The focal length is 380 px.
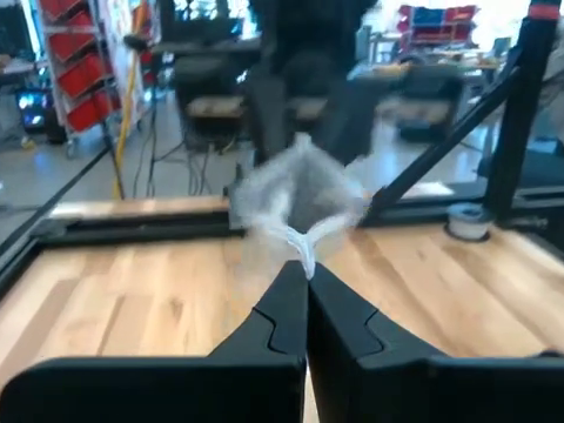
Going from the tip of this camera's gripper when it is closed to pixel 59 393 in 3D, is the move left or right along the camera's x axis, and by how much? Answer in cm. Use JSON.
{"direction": "left", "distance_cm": 2.8}

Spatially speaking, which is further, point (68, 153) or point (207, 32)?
point (68, 153)

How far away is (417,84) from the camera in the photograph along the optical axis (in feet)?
0.766

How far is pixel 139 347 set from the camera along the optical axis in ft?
1.260

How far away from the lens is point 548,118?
75.18 inches

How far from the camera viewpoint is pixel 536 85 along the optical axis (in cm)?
56.4

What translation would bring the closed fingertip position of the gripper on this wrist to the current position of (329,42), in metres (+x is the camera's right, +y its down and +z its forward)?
(0.022, -0.124, 0.126)

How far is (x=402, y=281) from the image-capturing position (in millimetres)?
490

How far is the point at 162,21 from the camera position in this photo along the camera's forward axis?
89.0 centimetres

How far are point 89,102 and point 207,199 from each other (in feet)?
11.309

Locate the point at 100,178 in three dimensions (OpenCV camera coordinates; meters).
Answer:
(-1.571, -0.289, 3.243)

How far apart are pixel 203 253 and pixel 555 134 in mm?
2048

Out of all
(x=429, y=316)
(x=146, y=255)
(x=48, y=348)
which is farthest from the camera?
(x=146, y=255)

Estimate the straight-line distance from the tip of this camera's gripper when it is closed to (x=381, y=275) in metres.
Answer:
0.415

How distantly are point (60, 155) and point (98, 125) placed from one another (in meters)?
0.601

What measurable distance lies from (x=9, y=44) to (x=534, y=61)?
467.3 cm

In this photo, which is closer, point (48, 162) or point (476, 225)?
point (476, 225)

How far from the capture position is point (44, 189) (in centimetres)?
297.8

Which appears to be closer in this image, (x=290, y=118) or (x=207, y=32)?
(x=290, y=118)

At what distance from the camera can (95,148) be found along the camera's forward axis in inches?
148.97

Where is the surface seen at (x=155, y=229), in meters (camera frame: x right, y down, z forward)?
(-0.199, 0.029, 0.593)

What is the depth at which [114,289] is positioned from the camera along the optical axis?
474mm

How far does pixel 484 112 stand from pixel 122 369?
25.63 inches

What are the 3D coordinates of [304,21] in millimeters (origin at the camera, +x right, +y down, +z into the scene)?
(14, -114, 228)

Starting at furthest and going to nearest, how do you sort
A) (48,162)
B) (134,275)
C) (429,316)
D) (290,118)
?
(48,162)
(134,275)
(429,316)
(290,118)

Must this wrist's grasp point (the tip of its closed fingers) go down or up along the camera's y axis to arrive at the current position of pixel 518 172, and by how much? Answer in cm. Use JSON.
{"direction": "up", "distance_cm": 8.3}

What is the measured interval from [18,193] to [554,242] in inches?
134.47
